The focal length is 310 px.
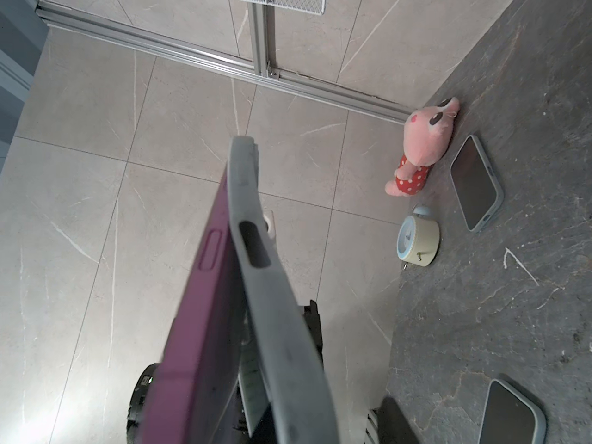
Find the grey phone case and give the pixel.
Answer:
(283, 338)

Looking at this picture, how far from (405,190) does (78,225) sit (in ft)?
2.42

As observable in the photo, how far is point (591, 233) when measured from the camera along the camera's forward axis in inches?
10.09

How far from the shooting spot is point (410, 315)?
0.61 m

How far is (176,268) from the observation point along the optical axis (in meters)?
0.77

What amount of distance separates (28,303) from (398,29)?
94.3 centimetres

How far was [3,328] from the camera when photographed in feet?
2.40

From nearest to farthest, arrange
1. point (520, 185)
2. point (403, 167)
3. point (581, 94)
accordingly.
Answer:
point (581, 94) < point (520, 185) < point (403, 167)

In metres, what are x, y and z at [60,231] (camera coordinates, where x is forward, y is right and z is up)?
(0.768, -0.521, -0.020)

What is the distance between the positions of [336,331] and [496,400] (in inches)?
18.20

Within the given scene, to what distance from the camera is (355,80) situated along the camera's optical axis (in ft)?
2.59

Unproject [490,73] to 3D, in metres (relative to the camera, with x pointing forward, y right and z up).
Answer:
(0.477, 0.318, 0.227)

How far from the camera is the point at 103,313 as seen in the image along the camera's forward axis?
0.74 m

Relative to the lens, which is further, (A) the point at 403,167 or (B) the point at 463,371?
(A) the point at 403,167

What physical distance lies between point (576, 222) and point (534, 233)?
0.05 meters

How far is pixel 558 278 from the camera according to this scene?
0.28 meters

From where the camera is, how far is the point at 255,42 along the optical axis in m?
0.71
